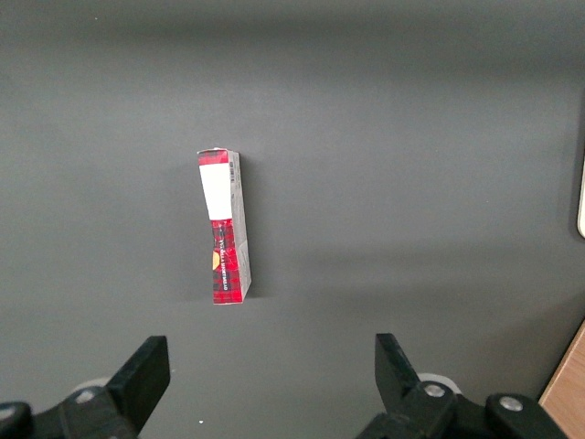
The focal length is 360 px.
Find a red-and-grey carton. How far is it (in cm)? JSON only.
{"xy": [227, 230], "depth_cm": 48.0}
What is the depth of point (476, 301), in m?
0.558
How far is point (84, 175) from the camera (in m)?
0.520
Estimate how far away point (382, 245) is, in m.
0.541
